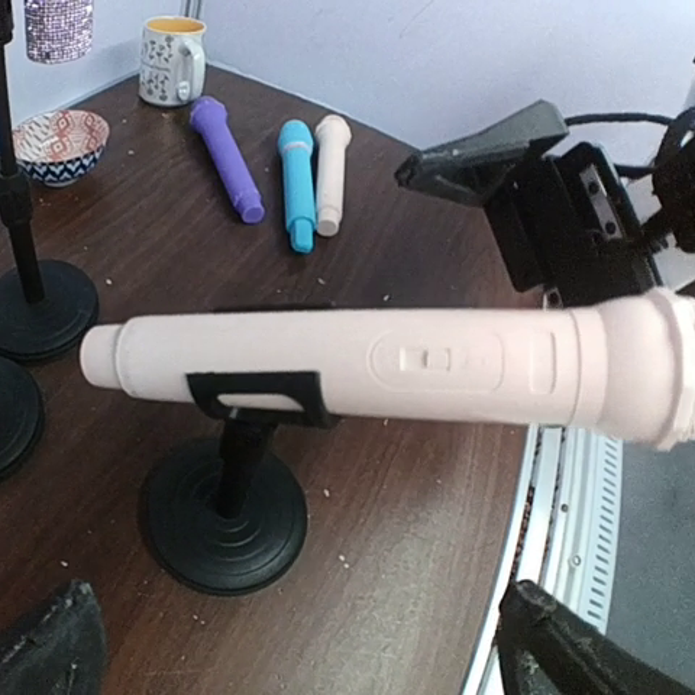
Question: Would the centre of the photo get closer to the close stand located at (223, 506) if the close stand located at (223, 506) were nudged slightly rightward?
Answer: Yes

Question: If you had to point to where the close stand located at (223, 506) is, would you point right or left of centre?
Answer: Left

